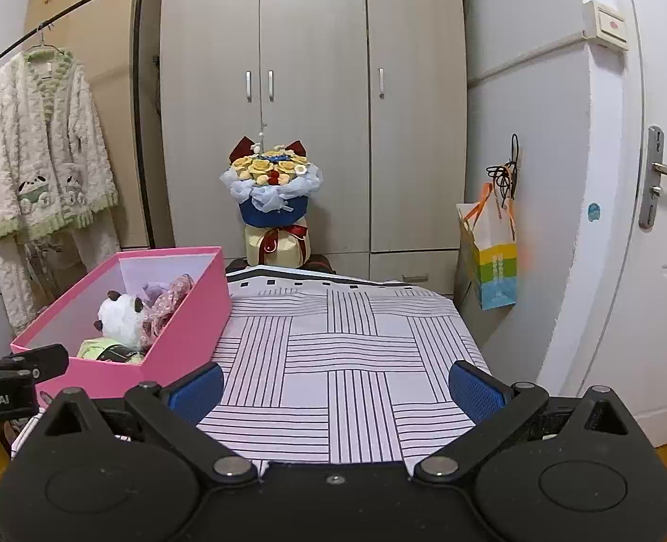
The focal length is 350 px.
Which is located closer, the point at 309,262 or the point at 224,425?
the point at 224,425

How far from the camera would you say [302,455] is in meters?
0.31

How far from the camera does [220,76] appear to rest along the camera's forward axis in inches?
38.99

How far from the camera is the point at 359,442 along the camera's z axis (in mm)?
327

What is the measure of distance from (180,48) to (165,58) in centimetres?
6.2

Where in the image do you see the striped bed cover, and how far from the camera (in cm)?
(349, 346), 47.6 cm

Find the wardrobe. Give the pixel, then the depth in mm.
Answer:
(317,77), 1020 mm

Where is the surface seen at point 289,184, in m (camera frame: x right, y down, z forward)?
(-0.113, -0.224, 0.892)

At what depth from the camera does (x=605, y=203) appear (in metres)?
0.54

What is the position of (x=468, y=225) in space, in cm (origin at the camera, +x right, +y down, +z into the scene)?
(35.0, -12.0, 86.4)

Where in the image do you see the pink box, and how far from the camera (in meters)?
[185, 321], 0.369 meters

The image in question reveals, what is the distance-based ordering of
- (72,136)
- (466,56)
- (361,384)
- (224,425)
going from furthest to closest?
(466,56)
(72,136)
(361,384)
(224,425)

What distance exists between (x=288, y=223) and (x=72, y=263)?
3.478 ft

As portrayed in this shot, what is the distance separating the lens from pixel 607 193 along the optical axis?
1.744 ft

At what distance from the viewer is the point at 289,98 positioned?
104.2 cm

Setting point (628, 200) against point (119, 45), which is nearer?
point (628, 200)

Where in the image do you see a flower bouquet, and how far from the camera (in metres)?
[271,186], 0.878 metres

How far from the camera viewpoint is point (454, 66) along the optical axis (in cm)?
102.0

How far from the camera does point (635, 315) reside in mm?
607

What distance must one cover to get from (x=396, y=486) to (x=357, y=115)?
3.829 feet

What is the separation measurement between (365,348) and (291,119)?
86.4 cm
